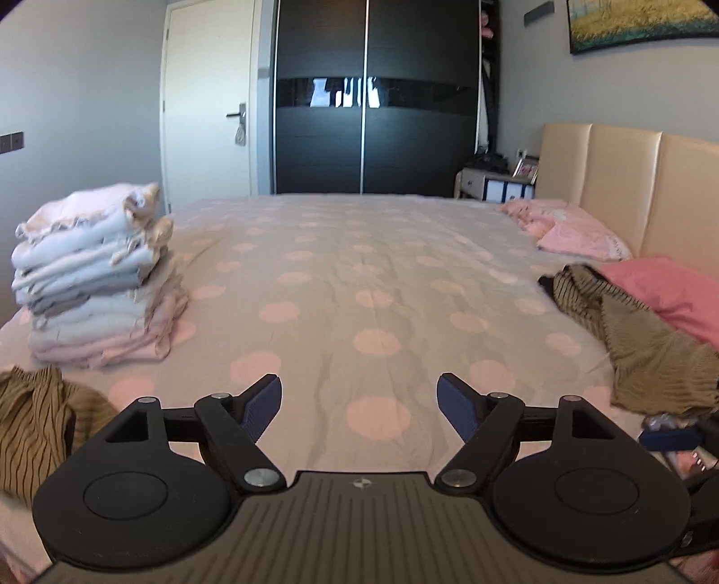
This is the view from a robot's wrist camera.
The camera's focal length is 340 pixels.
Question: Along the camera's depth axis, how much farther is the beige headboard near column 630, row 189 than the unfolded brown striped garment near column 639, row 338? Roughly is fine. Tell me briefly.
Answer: Approximately 51 cm.

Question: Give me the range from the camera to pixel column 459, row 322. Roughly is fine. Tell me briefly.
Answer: Approximately 58 cm.

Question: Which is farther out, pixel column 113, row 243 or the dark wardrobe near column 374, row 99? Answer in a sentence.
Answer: The dark wardrobe near column 374, row 99 is the more distant one.

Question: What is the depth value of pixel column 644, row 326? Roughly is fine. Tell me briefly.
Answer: It's roughly 48 cm from the lens.

